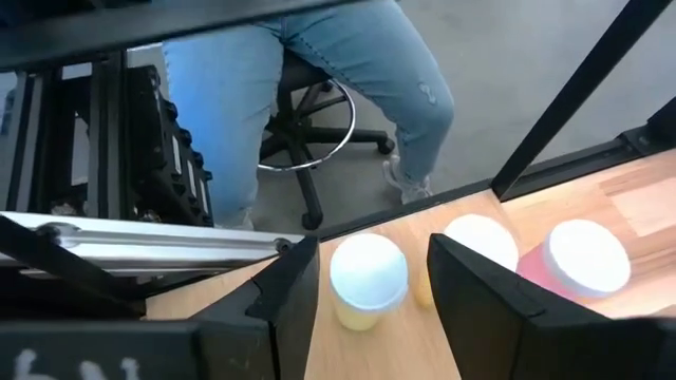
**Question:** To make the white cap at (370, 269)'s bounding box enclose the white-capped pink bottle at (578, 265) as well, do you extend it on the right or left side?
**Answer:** right

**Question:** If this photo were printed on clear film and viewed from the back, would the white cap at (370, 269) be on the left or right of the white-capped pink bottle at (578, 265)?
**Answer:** right

